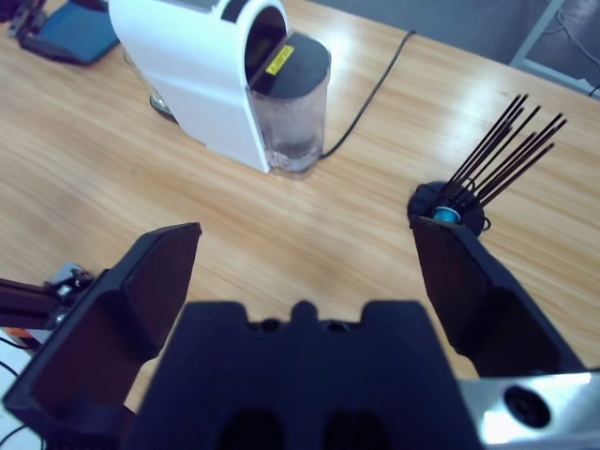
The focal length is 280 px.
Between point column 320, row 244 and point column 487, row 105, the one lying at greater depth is point column 487, row 105.
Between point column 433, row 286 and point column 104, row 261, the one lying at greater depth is point column 104, row 261.
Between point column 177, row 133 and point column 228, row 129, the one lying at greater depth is point column 177, row 133.
